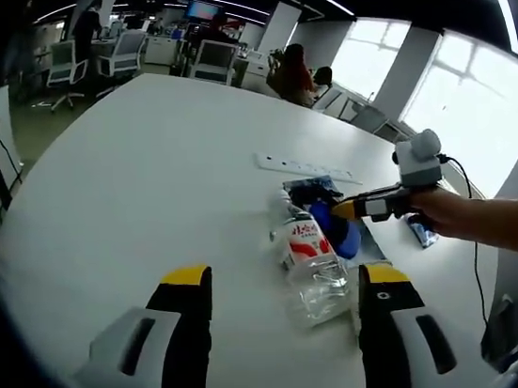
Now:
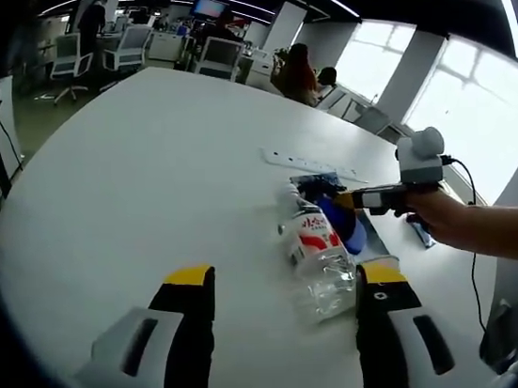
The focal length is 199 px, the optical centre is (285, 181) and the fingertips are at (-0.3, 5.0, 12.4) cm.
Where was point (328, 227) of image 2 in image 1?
[319, 234]
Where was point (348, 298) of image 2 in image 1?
[342, 302]
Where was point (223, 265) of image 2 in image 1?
[219, 266]
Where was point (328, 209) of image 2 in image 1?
[320, 215]
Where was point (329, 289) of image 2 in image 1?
[320, 295]
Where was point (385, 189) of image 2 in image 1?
[389, 194]
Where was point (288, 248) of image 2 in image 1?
[279, 254]
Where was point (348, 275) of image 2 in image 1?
[339, 281]
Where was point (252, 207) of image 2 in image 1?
[245, 212]
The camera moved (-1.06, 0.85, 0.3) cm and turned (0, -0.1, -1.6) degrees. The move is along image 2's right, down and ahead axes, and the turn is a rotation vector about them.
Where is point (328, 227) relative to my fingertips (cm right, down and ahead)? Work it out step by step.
Match in image 1: (319, 234)
Lens distortion: small
Corrected for the turn = (319, 234) rotated by (0, 0.1, 1.6) degrees = (318, 235)
Disparity in x = 318 - 328 = -10 px
Pixels from centre = 318 - 285 = 33 px
Depth = (focal length × move right - pixels from centre × move ahead) / disparity = (199 × (-1.06) - 33 × 0.3) / (-10) = (-210.94 - 9.9) / (-10) = -220.84 / (-10) = 22.1 cm
Right of the camera ≈ 5.0 cm
Down from the camera ≈ 5.4 cm
Offset = (right, down, depth) - fingertips = (5.0, 5.4, 22.1) - (-0.3, 5.0, 12.4) = (5.3, 0.4, 9.7) cm
Is that point where the fingertips would close? no
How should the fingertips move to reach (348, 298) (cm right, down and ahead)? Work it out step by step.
Match in image 1: (342, 302)
Lens distortion: too large to triangulate
Depth ≈ 17.5 cm
Right of the camera ≈ 6.6 cm
Down from the camera ≈ 12.3 cm
Offset = (right, down, depth) - fingertips = (6.6, 12.3, 17.5) - (-0.3, 5.0, 12.4) = (6.9, 7.3, 5.1) cm
Is that point where the fingertips would close? no
